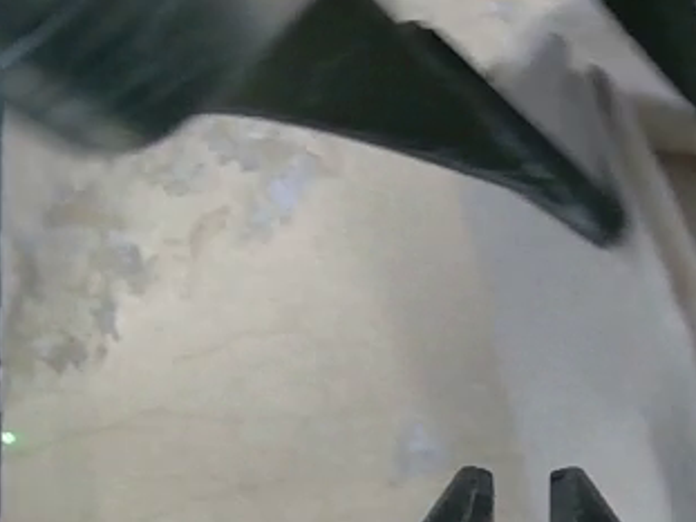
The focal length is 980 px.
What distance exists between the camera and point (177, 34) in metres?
0.093

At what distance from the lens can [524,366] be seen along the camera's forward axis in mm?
236

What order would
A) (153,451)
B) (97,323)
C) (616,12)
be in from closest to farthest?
(616,12), (153,451), (97,323)

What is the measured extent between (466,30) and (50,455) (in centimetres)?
20.7

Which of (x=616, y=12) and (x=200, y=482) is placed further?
(x=200, y=482)

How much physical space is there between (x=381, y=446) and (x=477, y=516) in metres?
0.152

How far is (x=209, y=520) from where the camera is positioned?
0.300m

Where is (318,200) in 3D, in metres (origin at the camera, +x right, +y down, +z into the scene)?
(-0.008, -0.018, 0.319)

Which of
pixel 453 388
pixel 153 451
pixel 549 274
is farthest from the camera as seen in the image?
pixel 153 451

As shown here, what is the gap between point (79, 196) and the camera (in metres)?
0.411

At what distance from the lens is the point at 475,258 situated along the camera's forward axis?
0.874 ft

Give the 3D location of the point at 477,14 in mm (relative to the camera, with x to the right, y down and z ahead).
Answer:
(40, -74, 303)

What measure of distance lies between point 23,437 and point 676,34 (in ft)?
0.967

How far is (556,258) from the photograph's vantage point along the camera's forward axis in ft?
0.759

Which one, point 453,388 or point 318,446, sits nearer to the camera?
point 453,388

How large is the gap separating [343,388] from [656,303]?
10.8 centimetres

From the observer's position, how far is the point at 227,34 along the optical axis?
9.5 cm

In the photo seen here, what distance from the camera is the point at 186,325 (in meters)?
0.339

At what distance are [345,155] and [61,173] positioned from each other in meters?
0.156

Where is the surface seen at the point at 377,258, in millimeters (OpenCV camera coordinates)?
(9, 0, 293)

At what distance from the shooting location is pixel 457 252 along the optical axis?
0.273 metres

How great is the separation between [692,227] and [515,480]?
0.246 feet

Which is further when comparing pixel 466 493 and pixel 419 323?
pixel 419 323
